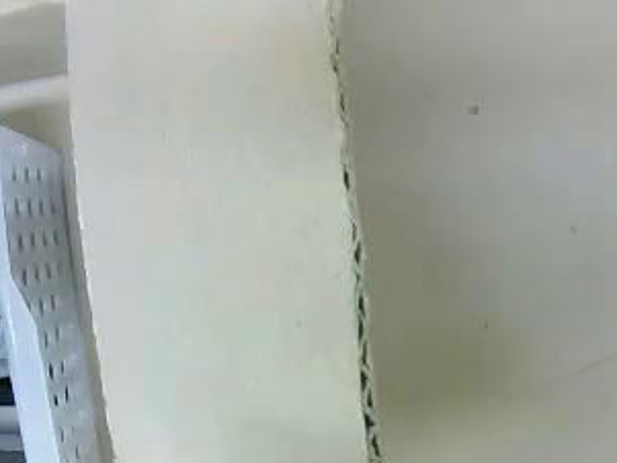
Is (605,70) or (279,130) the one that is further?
(605,70)

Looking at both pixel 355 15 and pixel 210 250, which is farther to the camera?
pixel 355 15

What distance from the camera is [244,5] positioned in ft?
0.373

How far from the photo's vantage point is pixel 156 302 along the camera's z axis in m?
0.151

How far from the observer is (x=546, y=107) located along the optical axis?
28.3 centimetres

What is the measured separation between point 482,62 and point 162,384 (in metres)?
0.193

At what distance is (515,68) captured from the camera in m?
0.283

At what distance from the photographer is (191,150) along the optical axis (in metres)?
0.132

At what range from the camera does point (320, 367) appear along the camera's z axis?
104 millimetres

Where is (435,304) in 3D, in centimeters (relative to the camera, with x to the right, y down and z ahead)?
(5.0, 2.9, 29.0)

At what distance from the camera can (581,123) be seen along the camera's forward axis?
0.282 metres

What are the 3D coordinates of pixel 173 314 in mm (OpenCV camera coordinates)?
(-27, 16, 144)

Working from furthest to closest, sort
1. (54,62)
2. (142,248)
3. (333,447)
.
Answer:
(54,62)
(142,248)
(333,447)

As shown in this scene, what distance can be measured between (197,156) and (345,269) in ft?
0.146

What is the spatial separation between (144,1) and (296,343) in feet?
0.269

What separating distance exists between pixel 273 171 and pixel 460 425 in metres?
0.213

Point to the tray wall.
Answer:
(48,334)

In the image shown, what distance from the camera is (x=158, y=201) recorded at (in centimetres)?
14.6
